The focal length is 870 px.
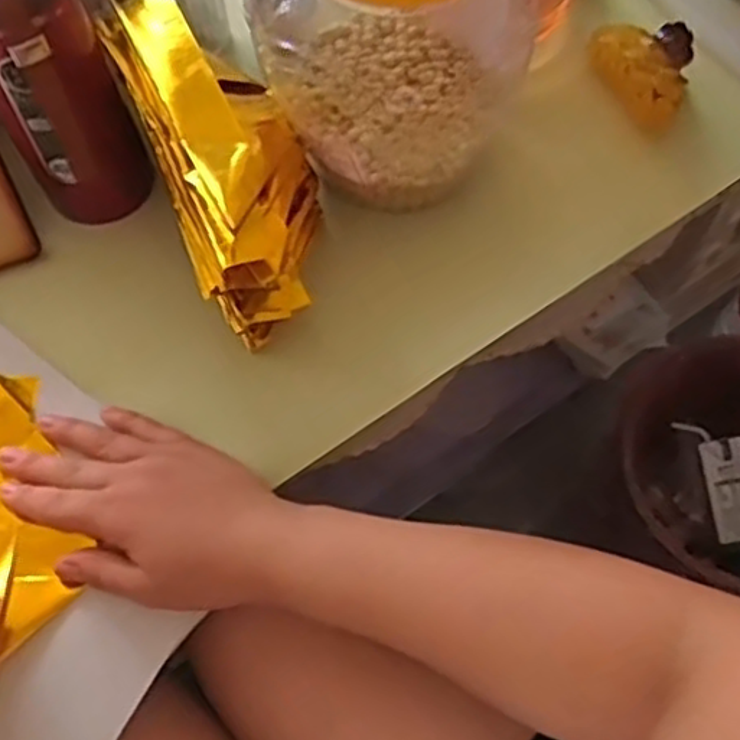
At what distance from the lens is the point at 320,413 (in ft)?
1.77

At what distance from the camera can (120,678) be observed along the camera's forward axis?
0.46 m

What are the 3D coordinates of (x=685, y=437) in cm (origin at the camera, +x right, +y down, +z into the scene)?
(30.6, 6.6, 82.6)

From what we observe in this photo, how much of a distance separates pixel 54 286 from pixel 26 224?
4.1 cm

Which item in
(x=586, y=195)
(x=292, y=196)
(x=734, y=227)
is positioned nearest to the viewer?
(x=292, y=196)

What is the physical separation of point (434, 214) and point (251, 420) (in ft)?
0.57

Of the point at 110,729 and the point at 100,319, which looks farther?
the point at 100,319

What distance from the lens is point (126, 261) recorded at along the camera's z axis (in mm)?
554

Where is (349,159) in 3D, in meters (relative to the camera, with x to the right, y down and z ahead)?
(-0.011, -0.124, 0.524)

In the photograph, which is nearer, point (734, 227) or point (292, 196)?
point (292, 196)

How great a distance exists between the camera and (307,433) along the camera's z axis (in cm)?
53.6

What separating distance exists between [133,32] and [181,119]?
8.1 centimetres

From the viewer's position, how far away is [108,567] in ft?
1.47

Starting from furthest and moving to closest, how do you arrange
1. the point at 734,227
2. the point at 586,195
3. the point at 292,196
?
1. the point at 734,227
2. the point at 586,195
3. the point at 292,196

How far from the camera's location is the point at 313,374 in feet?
1.77

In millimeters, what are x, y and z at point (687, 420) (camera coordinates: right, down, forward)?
(310, 50, 834)

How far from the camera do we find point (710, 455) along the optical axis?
81.0cm

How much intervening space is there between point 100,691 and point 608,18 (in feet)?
1.77

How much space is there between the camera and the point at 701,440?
32.07 inches

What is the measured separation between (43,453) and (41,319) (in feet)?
0.30

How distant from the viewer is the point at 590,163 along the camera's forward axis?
56.4cm

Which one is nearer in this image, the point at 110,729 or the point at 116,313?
the point at 110,729

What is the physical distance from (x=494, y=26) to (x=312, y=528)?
1.086 feet
